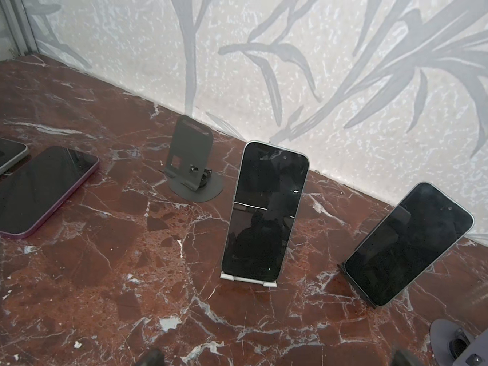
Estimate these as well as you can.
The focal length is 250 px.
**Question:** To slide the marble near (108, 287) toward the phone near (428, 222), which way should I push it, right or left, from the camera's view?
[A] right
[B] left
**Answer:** [A]

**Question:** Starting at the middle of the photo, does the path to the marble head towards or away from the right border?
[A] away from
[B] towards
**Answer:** [A]

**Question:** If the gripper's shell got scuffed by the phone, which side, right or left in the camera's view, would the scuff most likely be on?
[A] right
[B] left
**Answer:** [A]

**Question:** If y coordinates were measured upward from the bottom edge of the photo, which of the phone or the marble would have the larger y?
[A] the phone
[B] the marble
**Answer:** [A]

